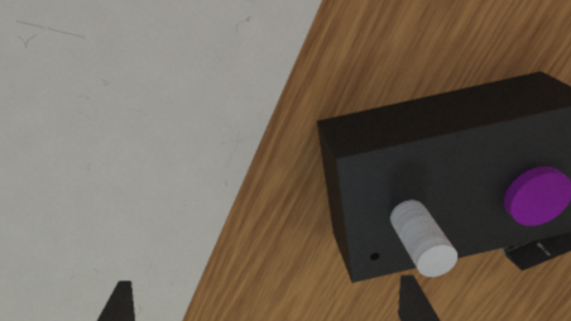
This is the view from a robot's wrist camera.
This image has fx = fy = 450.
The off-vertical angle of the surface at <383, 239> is 90°.
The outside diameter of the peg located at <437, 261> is 0.8 in.
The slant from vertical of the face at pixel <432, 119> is 0°.
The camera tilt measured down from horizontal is 57°.
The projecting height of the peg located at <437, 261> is 1.4 in.
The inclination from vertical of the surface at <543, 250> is 0°.
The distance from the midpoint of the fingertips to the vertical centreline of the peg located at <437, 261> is 4.2 in.
